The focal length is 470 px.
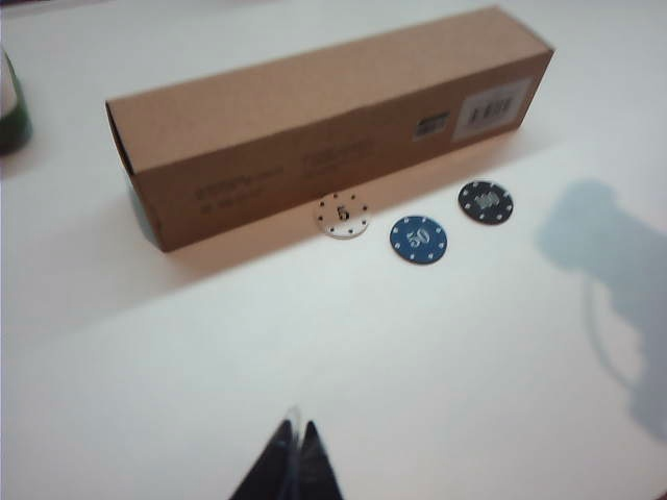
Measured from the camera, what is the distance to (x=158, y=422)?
23.9 centimetres

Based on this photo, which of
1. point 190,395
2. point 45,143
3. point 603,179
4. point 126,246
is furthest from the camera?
point 603,179

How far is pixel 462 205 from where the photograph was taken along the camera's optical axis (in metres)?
0.332

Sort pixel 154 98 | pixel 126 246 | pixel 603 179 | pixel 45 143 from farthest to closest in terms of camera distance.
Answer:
pixel 603 179 → pixel 45 143 → pixel 126 246 → pixel 154 98

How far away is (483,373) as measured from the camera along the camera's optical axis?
0.870ft

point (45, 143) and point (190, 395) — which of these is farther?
point (45, 143)

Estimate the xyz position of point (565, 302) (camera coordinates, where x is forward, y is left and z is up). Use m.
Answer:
(0.295, -0.138, -0.032)

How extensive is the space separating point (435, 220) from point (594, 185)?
13.0cm

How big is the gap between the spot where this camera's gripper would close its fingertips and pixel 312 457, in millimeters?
12

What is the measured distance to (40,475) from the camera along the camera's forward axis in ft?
0.727

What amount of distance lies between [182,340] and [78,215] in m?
0.116

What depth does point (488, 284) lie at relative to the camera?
0.978 ft

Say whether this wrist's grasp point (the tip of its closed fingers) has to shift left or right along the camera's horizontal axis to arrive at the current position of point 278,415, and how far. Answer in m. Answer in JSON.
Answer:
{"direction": "left", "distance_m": 0.024}

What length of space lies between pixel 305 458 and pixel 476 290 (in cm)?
23.0

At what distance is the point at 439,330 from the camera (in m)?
0.278

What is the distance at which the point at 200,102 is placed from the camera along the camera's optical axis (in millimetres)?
273

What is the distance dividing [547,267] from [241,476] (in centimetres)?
22.2

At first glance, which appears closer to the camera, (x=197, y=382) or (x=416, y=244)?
(x=197, y=382)

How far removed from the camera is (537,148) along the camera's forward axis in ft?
1.220

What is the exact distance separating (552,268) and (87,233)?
0.976ft

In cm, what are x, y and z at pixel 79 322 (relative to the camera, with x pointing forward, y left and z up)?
(26.5, 14.6, -4.0)

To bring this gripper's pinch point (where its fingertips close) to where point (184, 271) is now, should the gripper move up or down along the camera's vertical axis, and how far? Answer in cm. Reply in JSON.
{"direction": "up", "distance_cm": 2.6}

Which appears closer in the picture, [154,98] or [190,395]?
[190,395]

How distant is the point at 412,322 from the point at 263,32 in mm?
303

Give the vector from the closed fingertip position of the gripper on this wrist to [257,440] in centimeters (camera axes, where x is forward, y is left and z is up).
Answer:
(14.2, 3.3, -5.7)

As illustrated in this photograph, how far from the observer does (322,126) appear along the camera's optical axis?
0.910 ft

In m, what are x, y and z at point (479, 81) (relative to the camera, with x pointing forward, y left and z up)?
(0.316, -0.092, 0.113)
